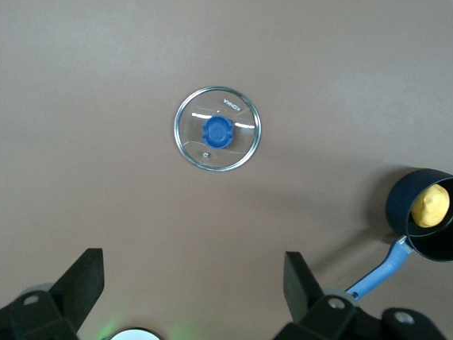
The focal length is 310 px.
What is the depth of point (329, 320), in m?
0.097
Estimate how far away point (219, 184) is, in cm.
64.4
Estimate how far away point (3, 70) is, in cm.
60.2
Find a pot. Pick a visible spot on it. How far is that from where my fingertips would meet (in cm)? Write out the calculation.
Where the fingertips would meet: pixel (194, 269), depth ≈ 16.4 cm
Pot: pixel (408, 201), depth ≈ 57.7 cm
Forward = object depth - fingertip depth = 57.7 - 16.4 = 41.3 cm
Right of the fingertips ≈ 37.8 cm
Down from the fingertips ≈ 3.0 cm
Distance = sqrt(forward^2 + right^2 + down^2) = sqrt(41.3^2 + 37.8^2 + 3.0^2) = 56.1 cm
